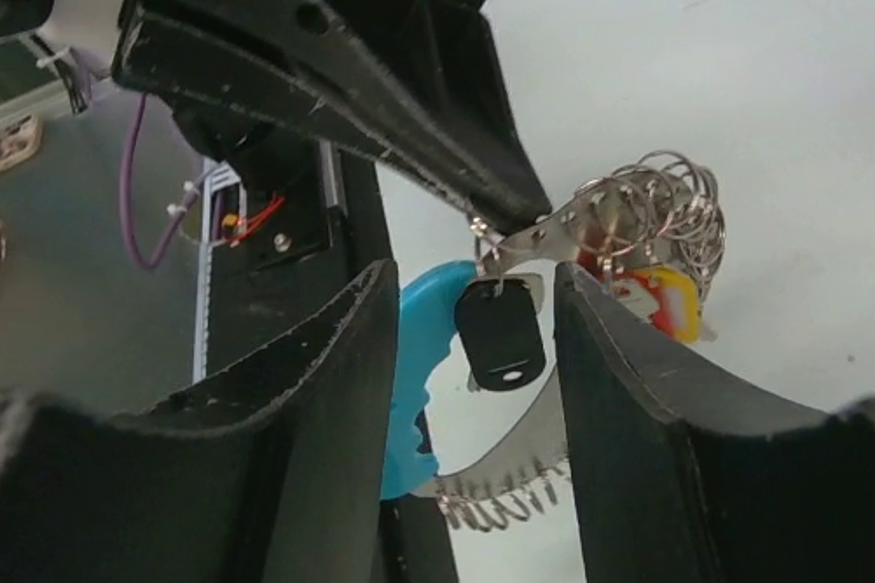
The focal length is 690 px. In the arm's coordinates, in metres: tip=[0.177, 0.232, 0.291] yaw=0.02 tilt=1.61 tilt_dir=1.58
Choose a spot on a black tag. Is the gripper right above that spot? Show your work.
Black tag: at (498, 322)
Spot straight below the gripper: (525, 373)
Gap right in the image ≈ -0.005 m
Gap up in the image ≈ 0.011 m
Image right, in the arm's axes = (cos(yaw), sin(yaw)) = (cos(0.02), sin(0.02)) = (1.000, 0.020)
Image up, in the arm's axes = (-sin(yaw), cos(yaw)) = (-0.020, 1.000)
Move = gap right · image right + gap up · image up = -0.005 · (1.000, 0.020) + 0.011 · (-0.020, 1.000) = (-0.005, 0.011) m
New position = tip + move = (0.177, 0.232) + (-0.005, 0.011) = (0.172, 0.243) m
Length of the move = √((-0.005)² + 0.011²) = 0.012 m
Lined up (within 0.02 m)? 0.012 < 0.02, so yes
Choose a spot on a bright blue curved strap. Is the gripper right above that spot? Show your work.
Bright blue curved strap: at (428, 302)
Spot straight below the gripper: (525, 373)
Gap right in the image ≈ -0.023 m
Gap up in the image ≈ 0.014 m
Image right, in the arm's axes = (cos(yaw), sin(yaw)) = (cos(0.02), sin(0.02)) = (1.000, 0.020)
Image up, in the arm's axes = (-sin(yaw), cos(yaw)) = (-0.020, 1.000)
Move = gap right · image right + gap up · image up = -0.023 · (1.000, 0.020) + 0.014 · (-0.020, 1.000) = (-0.023, 0.014) m
New position = tip + move = (0.177, 0.232) + (-0.023, 0.014) = (0.154, 0.246) m
Length of the move = √((-0.023)² + 0.014²) = 0.027 m
Lined up (within 0.02 m)? 0.027 ≥ 0.02, so no
